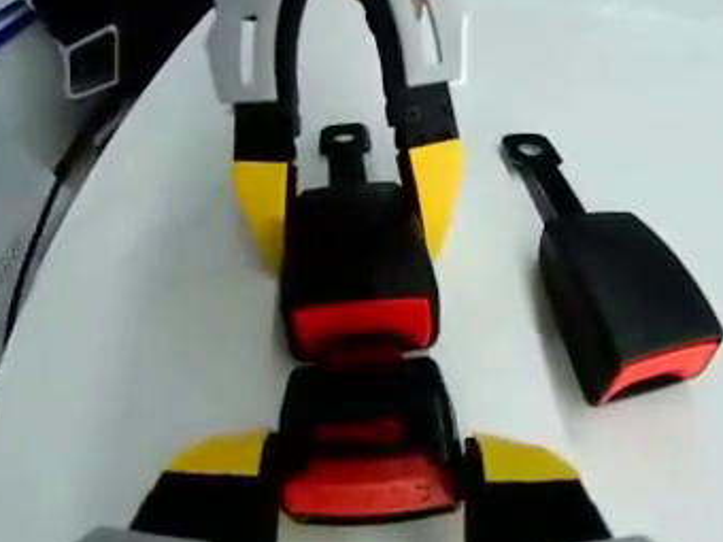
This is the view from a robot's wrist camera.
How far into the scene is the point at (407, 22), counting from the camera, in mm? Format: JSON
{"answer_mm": 147}
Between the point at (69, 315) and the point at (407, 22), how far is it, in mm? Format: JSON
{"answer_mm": 197}
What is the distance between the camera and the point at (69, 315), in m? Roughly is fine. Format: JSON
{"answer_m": 0.18}
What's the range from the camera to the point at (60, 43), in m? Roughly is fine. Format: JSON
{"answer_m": 1.31}
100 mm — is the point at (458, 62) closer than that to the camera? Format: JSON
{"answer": false}
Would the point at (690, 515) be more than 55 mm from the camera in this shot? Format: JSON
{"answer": true}
